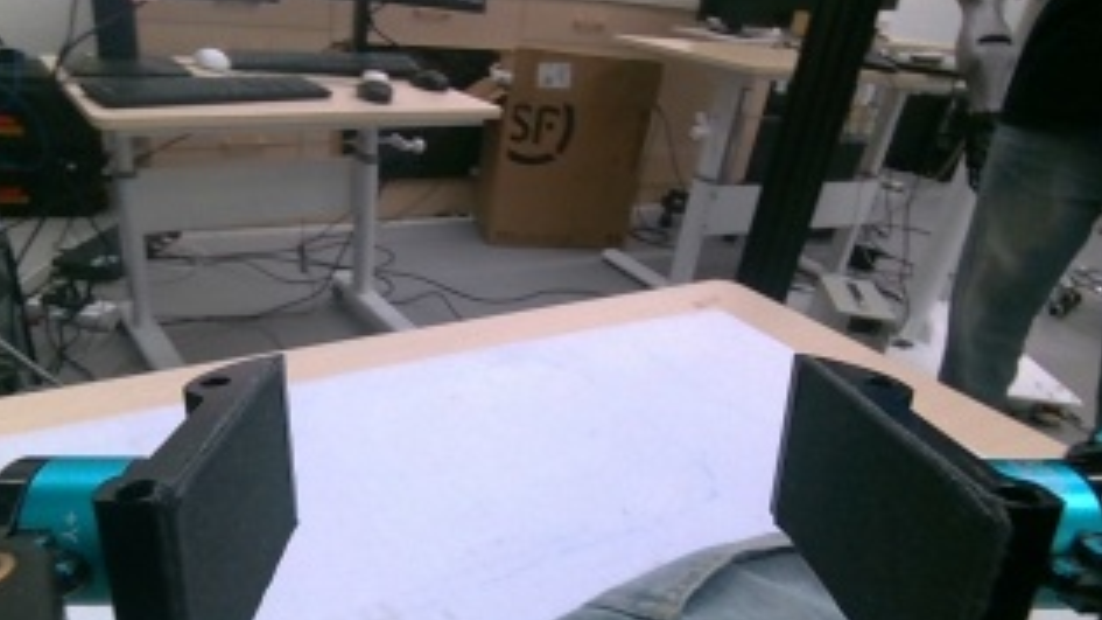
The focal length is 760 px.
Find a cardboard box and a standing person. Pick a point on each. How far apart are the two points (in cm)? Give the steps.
Cardboard box: pixel (564, 145), depth ≈ 262.4 cm
Standing person: pixel (1093, 190), depth ≈ 125.6 cm
Offset in the image plane ≈ 88.6 cm
Depth offset = 262.4 - 125.6 = 136.8 cm
Straight-line distance = √(offset in the image plane² + depth offset²) = √(88.6² + 136.8²) = 163.0 cm
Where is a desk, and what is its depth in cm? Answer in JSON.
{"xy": [253, 113], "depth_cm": 134.5}
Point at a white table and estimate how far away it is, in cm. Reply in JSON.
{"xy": [498, 436], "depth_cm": 46.1}
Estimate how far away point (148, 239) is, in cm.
233.7
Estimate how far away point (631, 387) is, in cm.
53.3
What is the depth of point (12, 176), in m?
2.440
